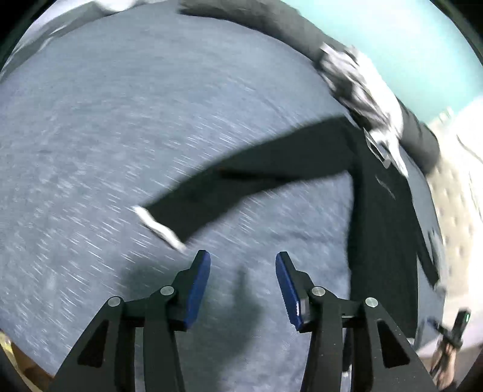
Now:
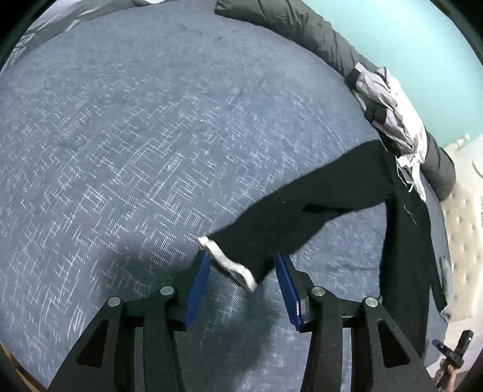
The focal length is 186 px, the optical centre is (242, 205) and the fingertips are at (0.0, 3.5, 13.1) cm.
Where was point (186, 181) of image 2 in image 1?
[131, 167]
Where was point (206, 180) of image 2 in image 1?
[147, 164]
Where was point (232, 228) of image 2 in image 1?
[167, 199]
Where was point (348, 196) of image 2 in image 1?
[294, 166]
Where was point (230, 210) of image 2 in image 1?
[166, 185]
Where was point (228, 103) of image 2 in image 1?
[174, 98]
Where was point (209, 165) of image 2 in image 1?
[149, 152]
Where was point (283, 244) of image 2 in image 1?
[215, 212]
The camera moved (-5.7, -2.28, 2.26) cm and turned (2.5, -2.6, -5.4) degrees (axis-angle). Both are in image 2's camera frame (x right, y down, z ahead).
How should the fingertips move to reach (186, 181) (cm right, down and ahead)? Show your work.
Same point in image 1: (131, 167)
Lens distortion: too large to triangulate
Depth ≈ 15.0 cm
Right of the camera ≈ -4.7 cm
Down from the camera ≈ -1.9 cm
Offset = (right, down, depth) - fingertips = (-4.7, -1.9, 15.0) - (0.0, 3.5, 13.1) = (-4.7, -5.4, 1.9) cm
Between the fingers? no
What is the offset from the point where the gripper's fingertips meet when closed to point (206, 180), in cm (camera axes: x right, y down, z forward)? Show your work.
Same point in image 1: (147, 164)
Lens distortion: too large to triangulate
Depth ≈ 15.8 cm
Right of the camera = (x - centre x) * depth / focal length = (206 - 242) * 15.8 / 186 = -3.1 cm
Down from the camera = (y - centre y) * depth / focal length = (180 - 205) * 15.8 / 186 = -2.1 cm
Offset = (right, down, depth) - fingertips = (-3.1, -2.1, 15.8) - (0.0, 3.5, 13.1) = (-3.1, -5.6, 2.7) cm
Between the fingers? no
